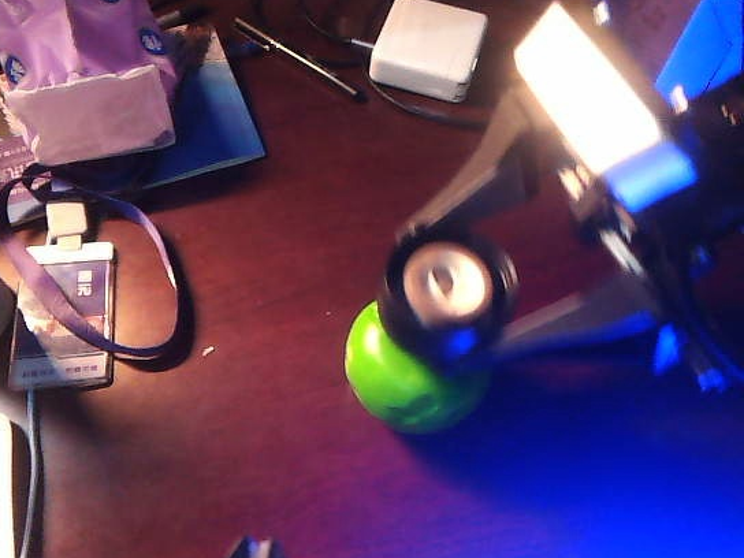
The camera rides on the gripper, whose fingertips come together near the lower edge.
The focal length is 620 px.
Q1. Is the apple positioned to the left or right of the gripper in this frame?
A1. The answer is right.

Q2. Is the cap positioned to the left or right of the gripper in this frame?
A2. The answer is right.

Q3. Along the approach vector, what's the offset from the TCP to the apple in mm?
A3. Roughly 188 mm ahead of the tips.

